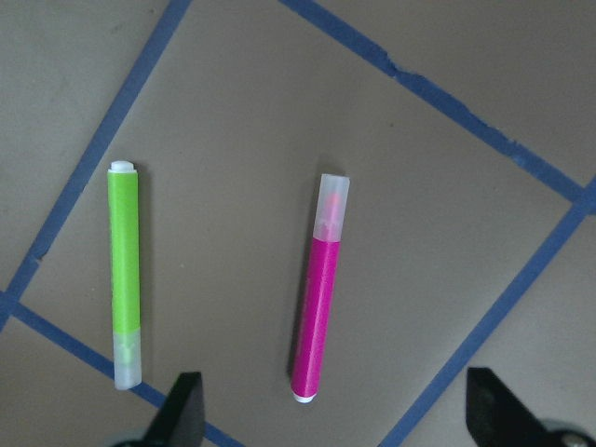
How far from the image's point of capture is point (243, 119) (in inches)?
9.25

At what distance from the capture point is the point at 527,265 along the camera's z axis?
0.239 meters

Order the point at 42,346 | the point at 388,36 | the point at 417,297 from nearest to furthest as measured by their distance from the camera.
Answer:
the point at 388,36
the point at 417,297
the point at 42,346

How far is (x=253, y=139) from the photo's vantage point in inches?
9.30

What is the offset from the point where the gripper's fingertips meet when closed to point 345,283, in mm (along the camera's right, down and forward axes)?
(14, -23, 87)

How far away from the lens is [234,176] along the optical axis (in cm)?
24.1

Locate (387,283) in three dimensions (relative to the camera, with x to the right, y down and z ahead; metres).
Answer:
(0.050, 0.034, 0.245)

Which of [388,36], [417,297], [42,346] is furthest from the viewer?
[42,346]

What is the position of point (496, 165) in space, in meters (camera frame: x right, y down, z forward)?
(0.105, -0.031, 0.230)

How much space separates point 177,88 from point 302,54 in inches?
2.74

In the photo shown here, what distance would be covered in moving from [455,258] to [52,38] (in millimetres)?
251

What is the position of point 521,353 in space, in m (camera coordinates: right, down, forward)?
(0.126, 0.074, 0.247)

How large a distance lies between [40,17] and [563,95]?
28.0 centimetres

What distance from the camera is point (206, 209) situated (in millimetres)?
245

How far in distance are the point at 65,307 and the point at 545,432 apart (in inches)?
9.97

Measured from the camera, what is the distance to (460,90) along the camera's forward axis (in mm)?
225

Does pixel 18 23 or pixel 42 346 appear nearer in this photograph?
pixel 18 23

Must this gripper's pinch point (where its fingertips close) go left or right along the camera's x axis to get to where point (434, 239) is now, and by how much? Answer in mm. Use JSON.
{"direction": "right", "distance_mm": 63}

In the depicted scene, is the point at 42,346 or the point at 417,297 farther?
the point at 42,346

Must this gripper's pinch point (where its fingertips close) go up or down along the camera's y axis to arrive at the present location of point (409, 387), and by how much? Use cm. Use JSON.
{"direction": "down", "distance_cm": 3.9}

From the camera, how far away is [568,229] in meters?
0.234

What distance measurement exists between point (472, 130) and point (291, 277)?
4.97 inches

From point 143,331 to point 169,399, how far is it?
146 mm

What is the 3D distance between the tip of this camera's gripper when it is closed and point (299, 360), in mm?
90

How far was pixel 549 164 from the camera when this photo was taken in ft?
0.749

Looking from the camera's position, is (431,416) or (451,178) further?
(431,416)

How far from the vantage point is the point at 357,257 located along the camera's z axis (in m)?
0.244
